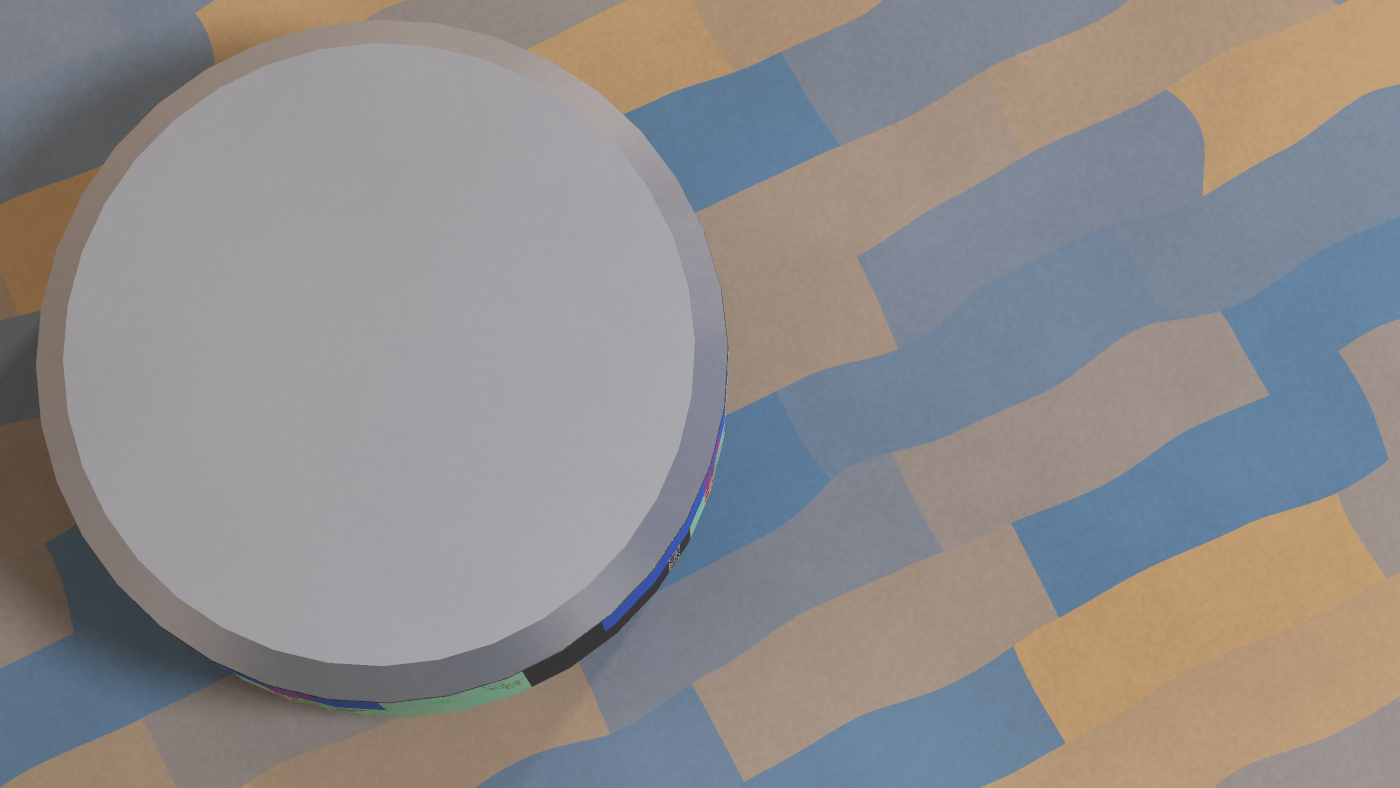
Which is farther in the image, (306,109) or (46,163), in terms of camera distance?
(46,163)

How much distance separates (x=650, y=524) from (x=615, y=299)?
0.091ft

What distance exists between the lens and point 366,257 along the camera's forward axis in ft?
1.46

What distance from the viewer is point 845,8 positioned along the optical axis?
486mm

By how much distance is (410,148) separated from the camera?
44.7 cm

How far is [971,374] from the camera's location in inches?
18.81

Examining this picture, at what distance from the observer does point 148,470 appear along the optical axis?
1.446ft

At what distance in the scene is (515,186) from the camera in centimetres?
44.6

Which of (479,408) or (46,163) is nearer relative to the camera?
(479,408)

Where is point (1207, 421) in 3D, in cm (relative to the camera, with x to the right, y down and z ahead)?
(6.7, 0.4, 47.7)

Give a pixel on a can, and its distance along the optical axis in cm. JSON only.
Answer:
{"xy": [385, 367], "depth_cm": 44.3}

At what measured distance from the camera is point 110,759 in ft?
1.54

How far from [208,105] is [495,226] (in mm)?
39

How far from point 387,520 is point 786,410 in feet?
0.21

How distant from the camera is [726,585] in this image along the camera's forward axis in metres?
0.47

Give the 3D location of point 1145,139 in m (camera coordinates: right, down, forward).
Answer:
(0.059, -0.034, 0.483)
